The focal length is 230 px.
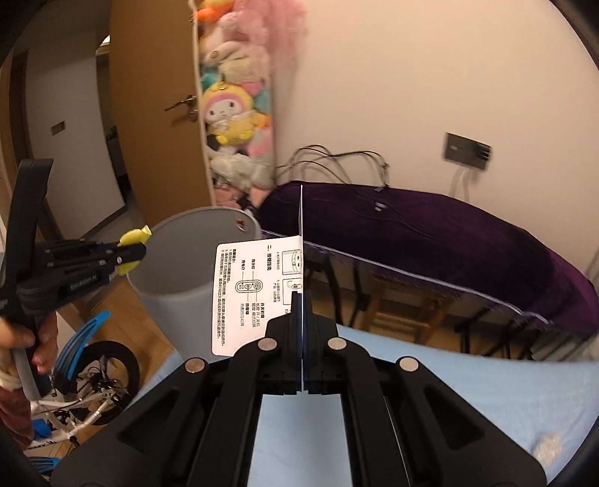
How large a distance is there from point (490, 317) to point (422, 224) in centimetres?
77.1

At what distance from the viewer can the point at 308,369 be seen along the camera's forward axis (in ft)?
0.231

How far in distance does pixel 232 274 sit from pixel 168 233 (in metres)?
0.288

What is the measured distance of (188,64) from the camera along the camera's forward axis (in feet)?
2.071

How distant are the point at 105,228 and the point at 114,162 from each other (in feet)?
2.640

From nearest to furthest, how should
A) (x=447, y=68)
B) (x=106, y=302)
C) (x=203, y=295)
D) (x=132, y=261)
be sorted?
(x=132, y=261), (x=203, y=295), (x=447, y=68), (x=106, y=302)

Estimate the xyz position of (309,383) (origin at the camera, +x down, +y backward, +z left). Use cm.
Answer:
(4.8, -6.6, -0.3)

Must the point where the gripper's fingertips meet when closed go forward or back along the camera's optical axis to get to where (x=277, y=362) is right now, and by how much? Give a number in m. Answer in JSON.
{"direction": "back", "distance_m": 0.056}

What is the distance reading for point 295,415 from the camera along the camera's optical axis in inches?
13.46

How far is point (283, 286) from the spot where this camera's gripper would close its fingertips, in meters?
0.030

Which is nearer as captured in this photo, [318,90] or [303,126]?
[318,90]

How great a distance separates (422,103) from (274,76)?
52.0cm

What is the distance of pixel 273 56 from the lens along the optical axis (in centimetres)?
60.4

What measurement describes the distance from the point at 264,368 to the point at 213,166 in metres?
0.732

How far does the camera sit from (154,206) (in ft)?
4.134

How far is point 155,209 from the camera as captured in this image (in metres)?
1.270

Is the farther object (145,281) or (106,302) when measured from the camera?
(106,302)

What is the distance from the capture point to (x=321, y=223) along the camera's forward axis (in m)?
0.645

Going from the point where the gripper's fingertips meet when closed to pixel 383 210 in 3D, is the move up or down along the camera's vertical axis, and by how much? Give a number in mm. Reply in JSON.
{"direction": "up", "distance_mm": 120}

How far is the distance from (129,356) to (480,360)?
46.36 inches

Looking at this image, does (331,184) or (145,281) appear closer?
(145,281)

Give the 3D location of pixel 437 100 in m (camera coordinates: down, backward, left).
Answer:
(-0.433, -0.518, -0.427)

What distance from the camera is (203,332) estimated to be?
0.265 metres

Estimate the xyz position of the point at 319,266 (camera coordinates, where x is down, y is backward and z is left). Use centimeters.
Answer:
(7.2, -62.6, -5.5)

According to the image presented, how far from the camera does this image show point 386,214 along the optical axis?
0.605 metres

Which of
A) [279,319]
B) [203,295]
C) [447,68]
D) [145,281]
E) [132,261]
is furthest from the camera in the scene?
[447,68]

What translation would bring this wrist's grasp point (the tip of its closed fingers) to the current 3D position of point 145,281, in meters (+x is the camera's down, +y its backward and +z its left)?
(0.029, -0.171, 0.246)
